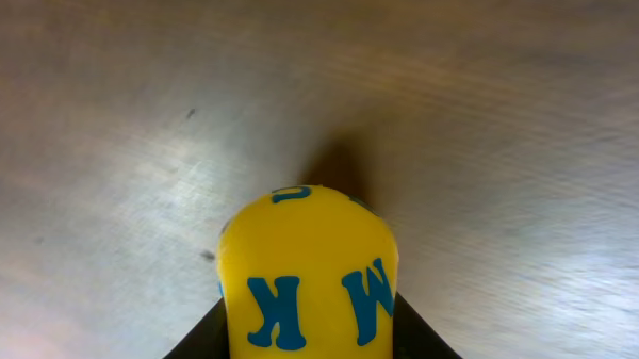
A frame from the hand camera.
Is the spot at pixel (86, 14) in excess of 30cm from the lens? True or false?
False.
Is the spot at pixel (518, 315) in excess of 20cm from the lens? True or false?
False.
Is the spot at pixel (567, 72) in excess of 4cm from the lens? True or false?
True.
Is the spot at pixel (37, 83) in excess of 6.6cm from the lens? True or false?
True.
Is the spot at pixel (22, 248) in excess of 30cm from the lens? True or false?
False.
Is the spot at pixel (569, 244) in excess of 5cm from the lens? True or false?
True.
